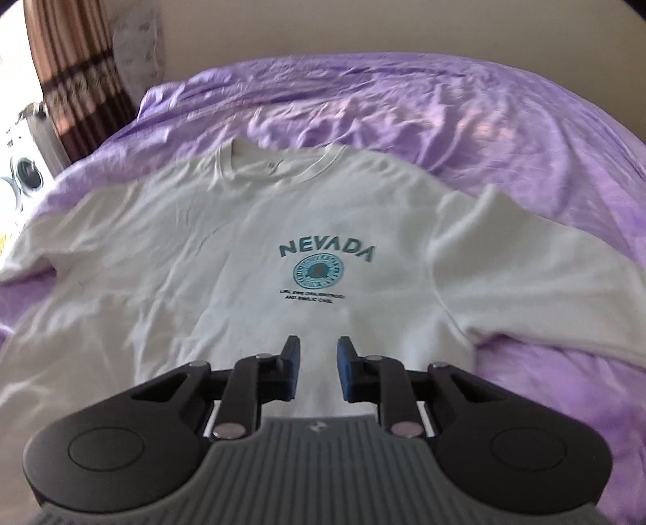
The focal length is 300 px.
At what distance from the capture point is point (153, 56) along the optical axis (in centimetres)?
131.5

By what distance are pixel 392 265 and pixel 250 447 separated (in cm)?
24.7

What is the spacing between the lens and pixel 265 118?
520 millimetres

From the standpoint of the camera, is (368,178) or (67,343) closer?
(67,343)

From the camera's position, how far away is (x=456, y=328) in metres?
0.227

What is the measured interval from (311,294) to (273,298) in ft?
0.113

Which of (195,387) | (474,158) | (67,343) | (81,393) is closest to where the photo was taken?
(195,387)

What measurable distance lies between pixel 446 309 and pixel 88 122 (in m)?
1.806

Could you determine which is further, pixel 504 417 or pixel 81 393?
pixel 81 393

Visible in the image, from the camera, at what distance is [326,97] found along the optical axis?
1.960ft

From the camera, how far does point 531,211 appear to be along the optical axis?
298mm

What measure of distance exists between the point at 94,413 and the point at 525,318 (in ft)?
0.941

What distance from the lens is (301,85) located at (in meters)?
0.649

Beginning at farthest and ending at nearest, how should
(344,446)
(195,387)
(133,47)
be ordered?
(133,47), (195,387), (344,446)

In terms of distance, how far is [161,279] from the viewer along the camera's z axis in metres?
0.303

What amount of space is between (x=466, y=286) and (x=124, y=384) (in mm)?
327

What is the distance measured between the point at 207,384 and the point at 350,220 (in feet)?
0.875

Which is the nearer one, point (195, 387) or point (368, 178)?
point (195, 387)

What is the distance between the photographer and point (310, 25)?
1267 mm

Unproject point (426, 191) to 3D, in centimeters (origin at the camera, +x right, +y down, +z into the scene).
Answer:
(12.6, -9.7, 33.5)

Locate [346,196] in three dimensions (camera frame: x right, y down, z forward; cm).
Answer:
(3.1, -8.9, 34.6)

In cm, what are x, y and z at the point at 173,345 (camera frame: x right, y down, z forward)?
(-13.3, 6.6, 24.7)

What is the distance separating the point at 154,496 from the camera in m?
0.035
